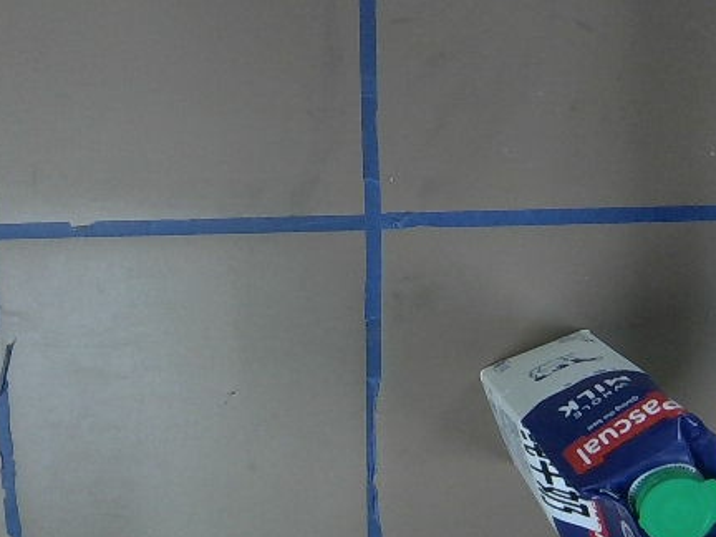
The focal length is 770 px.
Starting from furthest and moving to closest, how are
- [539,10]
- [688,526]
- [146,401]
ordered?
[146,401], [539,10], [688,526]

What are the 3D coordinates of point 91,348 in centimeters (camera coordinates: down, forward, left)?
(5.2, 49.0, 17.2)

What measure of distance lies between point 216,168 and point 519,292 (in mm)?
206

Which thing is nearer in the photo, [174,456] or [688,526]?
[688,526]

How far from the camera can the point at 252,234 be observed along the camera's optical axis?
1.576ft

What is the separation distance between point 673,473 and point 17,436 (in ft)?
1.313

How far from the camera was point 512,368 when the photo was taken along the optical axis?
0.462m

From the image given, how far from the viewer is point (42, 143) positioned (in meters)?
0.470

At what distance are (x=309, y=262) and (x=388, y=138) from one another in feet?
0.300

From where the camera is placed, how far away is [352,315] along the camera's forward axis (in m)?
0.489

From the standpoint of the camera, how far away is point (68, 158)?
47.1cm

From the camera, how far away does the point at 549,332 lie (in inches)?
19.44

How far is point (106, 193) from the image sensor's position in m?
0.475

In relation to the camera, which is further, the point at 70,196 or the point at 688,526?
the point at 70,196

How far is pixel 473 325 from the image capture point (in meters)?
0.492

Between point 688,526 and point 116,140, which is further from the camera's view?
point 116,140

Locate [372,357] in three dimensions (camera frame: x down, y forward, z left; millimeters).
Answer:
(57, 494, -9)

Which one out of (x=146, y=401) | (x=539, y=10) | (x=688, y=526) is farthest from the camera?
(x=146, y=401)

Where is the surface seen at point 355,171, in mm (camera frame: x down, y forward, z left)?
(-60, 476, 2)

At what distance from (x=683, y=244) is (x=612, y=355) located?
0.108 meters

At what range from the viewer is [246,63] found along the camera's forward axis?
18.31 inches

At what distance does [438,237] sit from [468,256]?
0.022m

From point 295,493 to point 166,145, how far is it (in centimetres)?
24.1
